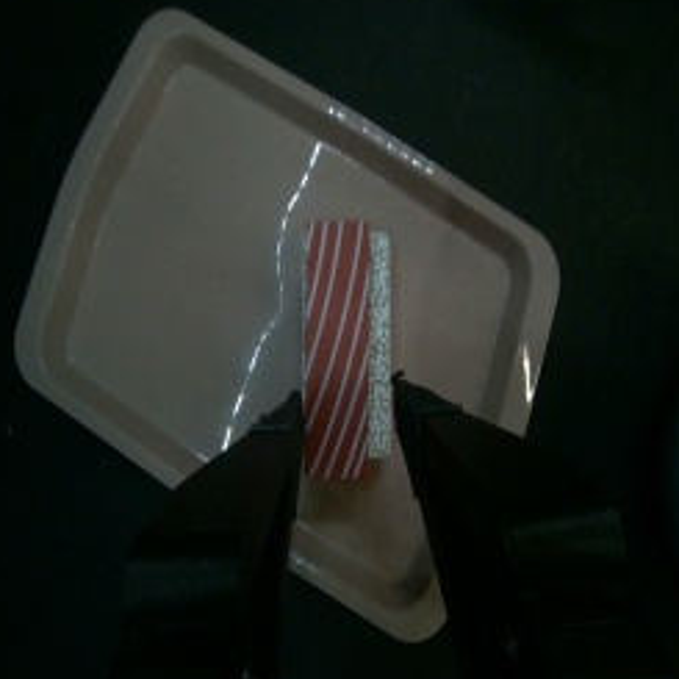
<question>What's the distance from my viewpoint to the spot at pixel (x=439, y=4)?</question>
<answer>8.3 inches</answer>
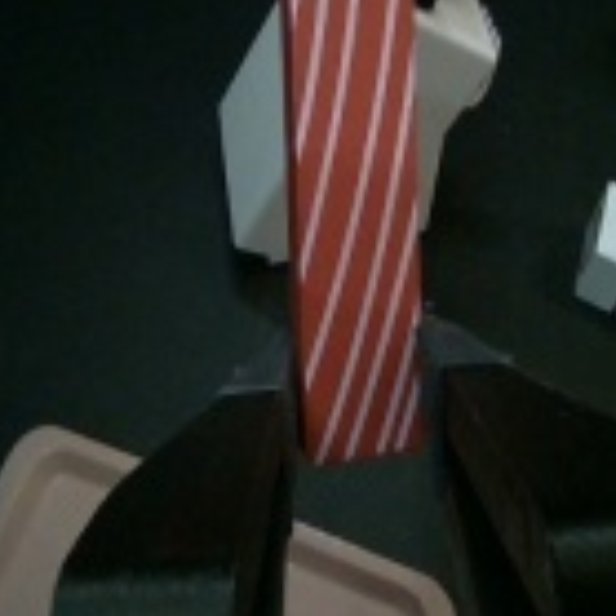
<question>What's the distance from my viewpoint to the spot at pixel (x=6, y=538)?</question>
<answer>12.5 inches</answer>
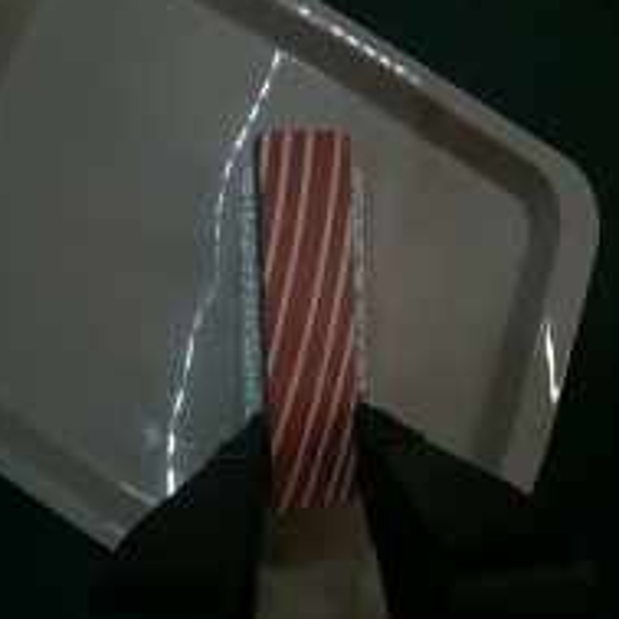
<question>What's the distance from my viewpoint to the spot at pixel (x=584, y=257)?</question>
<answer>6.7 inches</answer>
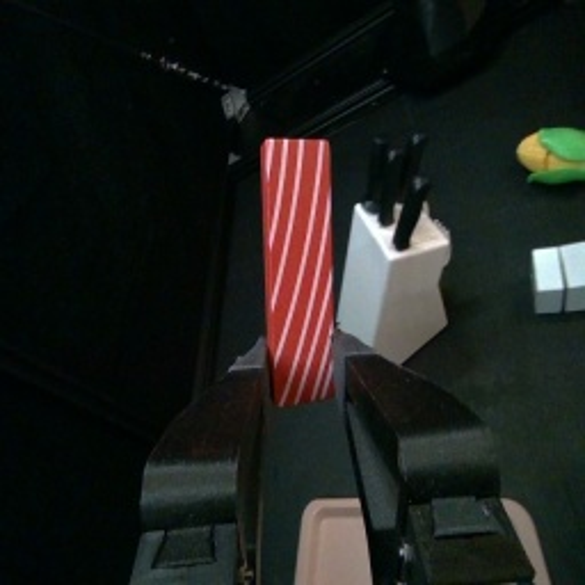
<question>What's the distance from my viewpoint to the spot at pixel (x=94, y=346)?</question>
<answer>17.0 inches</answer>
